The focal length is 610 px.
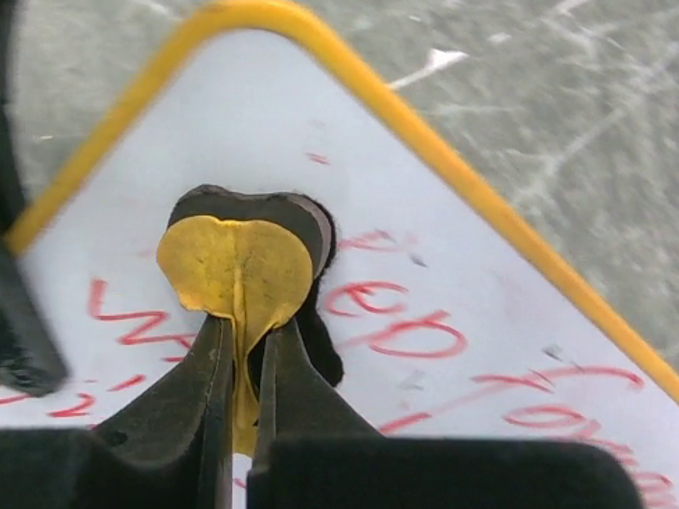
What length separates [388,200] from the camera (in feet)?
0.473

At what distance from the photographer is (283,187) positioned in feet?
0.458

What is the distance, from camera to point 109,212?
0.466ft

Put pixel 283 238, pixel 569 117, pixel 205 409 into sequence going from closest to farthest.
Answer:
pixel 205 409 < pixel 283 238 < pixel 569 117

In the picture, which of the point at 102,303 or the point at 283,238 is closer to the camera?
the point at 283,238

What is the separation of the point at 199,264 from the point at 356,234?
40 mm

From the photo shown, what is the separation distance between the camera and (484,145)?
0.346 m

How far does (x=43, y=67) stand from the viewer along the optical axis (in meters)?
0.275

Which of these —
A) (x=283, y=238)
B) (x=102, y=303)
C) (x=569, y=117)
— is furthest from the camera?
(x=569, y=117)

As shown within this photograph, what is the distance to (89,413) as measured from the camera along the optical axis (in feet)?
0.593

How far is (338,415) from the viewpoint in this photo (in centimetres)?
8.3

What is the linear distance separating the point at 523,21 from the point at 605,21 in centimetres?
5.5

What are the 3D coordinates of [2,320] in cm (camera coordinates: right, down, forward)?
(-8.7, 1.7, 14.7)

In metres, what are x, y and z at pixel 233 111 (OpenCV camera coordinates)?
(-0.024, -0.031, 0.130)

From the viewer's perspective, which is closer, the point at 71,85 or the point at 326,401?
the point at 326,401

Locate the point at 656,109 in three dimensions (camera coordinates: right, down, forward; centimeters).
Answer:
(18.9, -8.8, 38.1)

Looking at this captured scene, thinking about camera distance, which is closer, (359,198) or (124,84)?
(359,198)

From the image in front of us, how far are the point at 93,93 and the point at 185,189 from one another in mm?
178

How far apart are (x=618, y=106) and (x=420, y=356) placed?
27.1cm

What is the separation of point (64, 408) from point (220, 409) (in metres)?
0.118

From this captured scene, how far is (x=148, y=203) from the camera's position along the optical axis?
14.1cm

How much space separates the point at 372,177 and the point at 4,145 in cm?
8.9

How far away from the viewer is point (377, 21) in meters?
0.327
